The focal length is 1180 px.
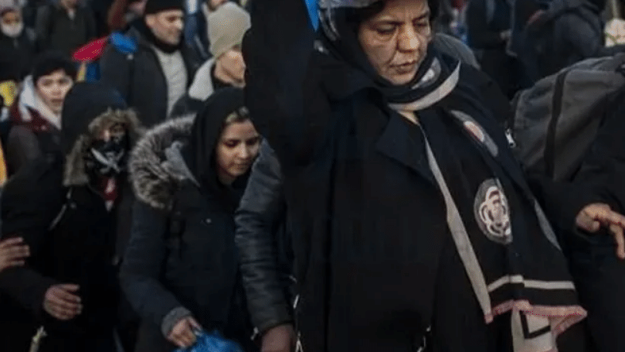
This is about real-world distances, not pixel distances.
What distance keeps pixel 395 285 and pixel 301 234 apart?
23cm

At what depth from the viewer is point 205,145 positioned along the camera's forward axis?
345 centimetres

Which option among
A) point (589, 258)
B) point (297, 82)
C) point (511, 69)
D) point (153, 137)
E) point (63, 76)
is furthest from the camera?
point (511, 69)

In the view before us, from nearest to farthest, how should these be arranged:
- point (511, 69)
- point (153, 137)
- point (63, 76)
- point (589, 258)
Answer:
point (589, 258), point (153, 137), point (63, 76), point (511, 69)

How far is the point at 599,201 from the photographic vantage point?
106 inches

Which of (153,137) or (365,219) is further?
(153,137)

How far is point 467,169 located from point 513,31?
20.5ft

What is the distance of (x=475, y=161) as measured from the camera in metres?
2.35

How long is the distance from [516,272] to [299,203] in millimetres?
452

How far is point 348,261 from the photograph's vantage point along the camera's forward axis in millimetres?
2299

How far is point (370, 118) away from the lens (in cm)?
232

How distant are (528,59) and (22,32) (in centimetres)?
464

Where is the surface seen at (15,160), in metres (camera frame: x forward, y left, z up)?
(6.41, 1.56, 0.09)

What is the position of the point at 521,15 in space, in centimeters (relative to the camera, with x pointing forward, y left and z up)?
(831, -149, 115)

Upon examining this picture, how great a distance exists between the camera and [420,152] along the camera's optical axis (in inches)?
90.5

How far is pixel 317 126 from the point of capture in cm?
226

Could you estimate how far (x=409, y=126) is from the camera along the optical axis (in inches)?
91.5

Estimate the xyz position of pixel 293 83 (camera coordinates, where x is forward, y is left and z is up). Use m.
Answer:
(2.16, 0.03, 0.17)

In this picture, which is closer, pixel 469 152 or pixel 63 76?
pixel 469 152

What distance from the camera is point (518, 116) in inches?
117

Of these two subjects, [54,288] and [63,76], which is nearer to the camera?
[54,288]

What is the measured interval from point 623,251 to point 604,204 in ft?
0.38

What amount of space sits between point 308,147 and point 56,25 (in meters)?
9.22
